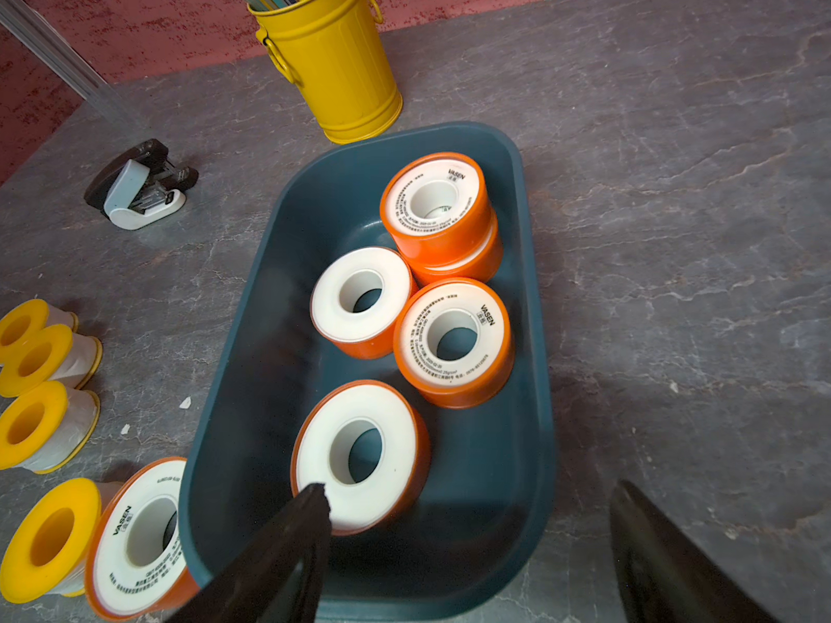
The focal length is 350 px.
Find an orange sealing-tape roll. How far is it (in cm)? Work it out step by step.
Location: (454, 303)
Endpoints: (441, 280), (465, 407)
Span in the image = √((465 - 441)² + (407 - 280)²) = 129 px
Actual span ≈ 7.4 cm
Distance from the camera = focal length × actual span / span in the image = 350 × 7.4 / 129 = 20.1 cm
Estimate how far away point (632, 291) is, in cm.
22.2
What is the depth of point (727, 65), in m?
0.298
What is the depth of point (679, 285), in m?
0.218
